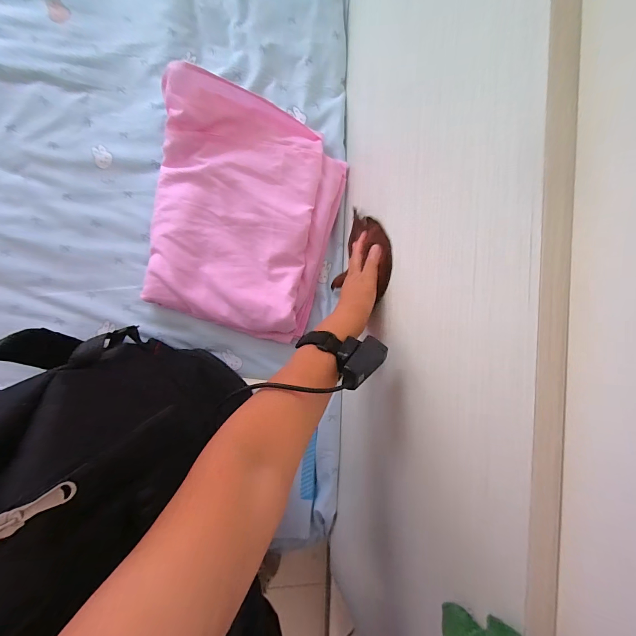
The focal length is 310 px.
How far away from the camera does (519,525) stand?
23.6cm

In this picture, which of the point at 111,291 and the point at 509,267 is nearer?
the point at 509,267

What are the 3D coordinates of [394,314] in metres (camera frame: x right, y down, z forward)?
(0.103, -0.004, 0.417)

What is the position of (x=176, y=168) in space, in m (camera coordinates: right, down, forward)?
(-0.247, -0.260, 0.538)

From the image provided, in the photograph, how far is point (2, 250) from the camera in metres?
0.56

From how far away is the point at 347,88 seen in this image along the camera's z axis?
604 millimetres

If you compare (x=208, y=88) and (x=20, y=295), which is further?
(x=20, y=295)

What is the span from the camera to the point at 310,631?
3.373ft

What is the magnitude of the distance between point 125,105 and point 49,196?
0.727ft

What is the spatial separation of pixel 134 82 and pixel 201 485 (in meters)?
0.71

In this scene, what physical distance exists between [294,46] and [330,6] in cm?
11.0

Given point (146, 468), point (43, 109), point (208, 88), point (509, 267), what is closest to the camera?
point (509, 267)

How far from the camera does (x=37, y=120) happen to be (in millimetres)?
563

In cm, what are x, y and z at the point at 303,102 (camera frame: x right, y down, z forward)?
(-2.8, -41.7, 60.0)

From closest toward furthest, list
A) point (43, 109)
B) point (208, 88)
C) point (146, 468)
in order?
point (146, 468) < point (208, 88) < point (43, 109)

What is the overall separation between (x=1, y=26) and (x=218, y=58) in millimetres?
391

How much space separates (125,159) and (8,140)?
0.20 meters

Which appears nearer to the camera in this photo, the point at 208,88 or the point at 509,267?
the point at 509,267

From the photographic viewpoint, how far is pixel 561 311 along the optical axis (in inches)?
9.28

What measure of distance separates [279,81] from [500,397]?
0.67m

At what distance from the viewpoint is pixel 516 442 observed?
0.24 meters

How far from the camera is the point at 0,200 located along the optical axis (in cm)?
55.5

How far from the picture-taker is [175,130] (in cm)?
50.2
